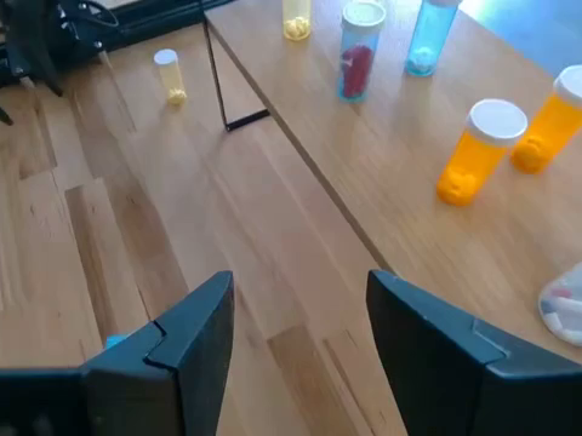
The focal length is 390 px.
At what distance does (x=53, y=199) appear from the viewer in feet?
1.359

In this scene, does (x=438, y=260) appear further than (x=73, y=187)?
No

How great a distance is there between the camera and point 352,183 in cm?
24.9

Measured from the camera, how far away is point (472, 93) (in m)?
0.287

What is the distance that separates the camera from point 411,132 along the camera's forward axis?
27.0 centimetres

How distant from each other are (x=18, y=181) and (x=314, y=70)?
35.7 cm

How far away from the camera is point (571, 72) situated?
21.0 cm

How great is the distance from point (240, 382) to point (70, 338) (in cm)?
15.8

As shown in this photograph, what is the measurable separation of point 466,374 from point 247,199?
36.2cm

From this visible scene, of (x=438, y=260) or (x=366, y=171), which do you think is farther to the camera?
(x=366, y=171)

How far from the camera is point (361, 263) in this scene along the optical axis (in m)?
0.378

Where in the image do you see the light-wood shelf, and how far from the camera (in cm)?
[383, 182], 24.9 cm

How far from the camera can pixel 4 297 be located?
0.356 m

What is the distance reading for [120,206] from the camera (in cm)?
41.0

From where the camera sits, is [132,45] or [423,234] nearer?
[423,234]

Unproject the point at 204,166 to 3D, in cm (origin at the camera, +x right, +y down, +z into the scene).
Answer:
(-9.8, -5.8, 43.7)

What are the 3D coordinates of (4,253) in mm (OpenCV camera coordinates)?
(-292, 36, 380)

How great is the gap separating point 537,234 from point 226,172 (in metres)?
0.301
